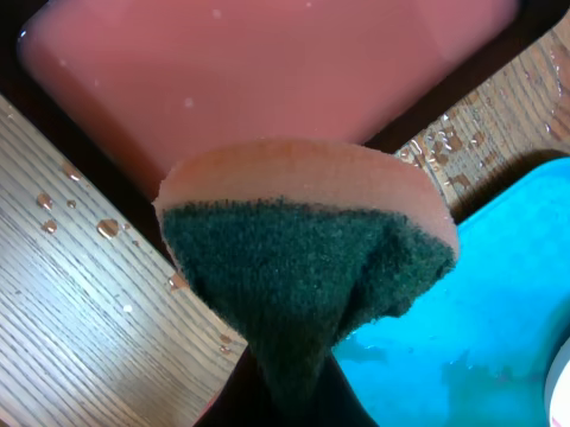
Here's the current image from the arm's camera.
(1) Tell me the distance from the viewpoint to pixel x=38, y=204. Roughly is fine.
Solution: Pixel x=38, y=204 sits about 24 centimeters away.
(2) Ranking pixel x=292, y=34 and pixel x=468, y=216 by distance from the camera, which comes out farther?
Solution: It's pixel x=468, y=216.
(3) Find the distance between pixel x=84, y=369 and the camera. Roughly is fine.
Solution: It's 27 centimeters away.
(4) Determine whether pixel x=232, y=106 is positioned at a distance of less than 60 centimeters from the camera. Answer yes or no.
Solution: Yes.
